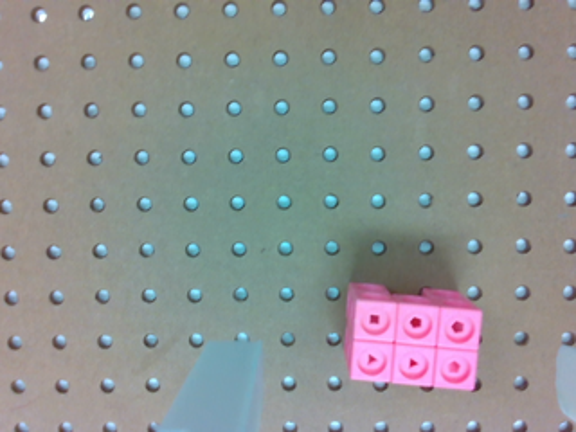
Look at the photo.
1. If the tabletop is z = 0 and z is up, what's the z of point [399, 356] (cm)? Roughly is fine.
4 cm.
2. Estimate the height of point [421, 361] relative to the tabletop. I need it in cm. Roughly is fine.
4 cm.
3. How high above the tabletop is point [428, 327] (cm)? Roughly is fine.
4 cm.
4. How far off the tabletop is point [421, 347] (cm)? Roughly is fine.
4 cm.
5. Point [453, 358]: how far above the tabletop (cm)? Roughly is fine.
4 cm.
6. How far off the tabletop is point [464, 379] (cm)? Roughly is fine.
4 cm.
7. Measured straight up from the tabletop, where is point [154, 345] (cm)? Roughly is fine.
0 cm.
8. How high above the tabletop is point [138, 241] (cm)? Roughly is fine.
0 cm.
